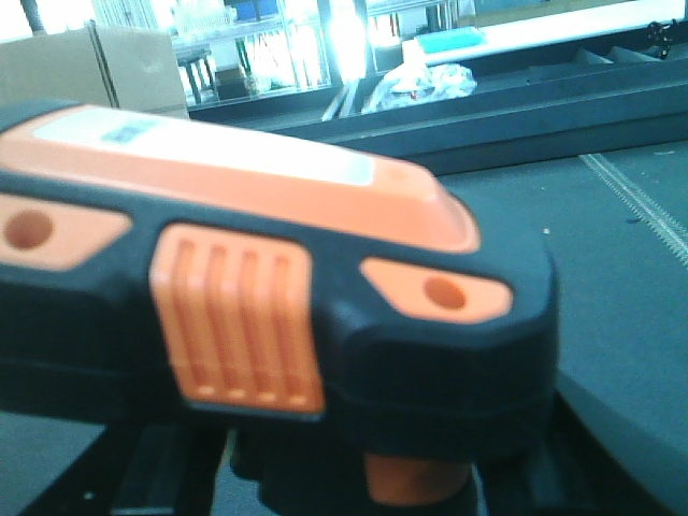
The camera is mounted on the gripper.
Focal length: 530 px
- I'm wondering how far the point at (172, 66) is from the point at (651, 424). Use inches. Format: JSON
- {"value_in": 38.8}
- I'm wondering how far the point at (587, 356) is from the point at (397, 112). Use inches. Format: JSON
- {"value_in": 28.0}
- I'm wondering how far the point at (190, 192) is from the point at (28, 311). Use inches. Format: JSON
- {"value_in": 0.9}
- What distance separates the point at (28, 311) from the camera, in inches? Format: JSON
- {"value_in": 2.4}
